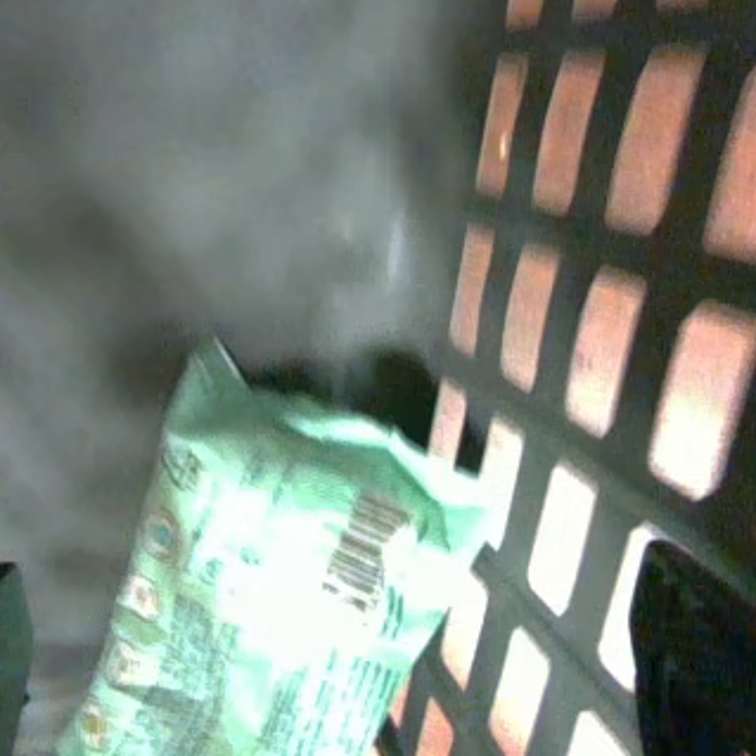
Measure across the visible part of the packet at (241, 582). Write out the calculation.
Real size ≈ 7.3 cm
Opposite edges: (136, 547), (426, 644)
Size in pixels = √((426 − 136)² + (644 − 547)²) = 306 px
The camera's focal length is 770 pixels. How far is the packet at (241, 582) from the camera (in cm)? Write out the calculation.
Distance from the camera = focal length × real size / size in pixels = 770 × 7.3 / 306 = 18.4 cm
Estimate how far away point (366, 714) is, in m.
0.173
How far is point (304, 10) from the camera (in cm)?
17.6
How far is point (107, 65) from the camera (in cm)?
17.1
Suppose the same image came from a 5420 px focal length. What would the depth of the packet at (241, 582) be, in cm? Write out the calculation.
Distance from the camera = focal length × real size / size in pixels = 5420 × 7.3 / 306 = 129.3 cm
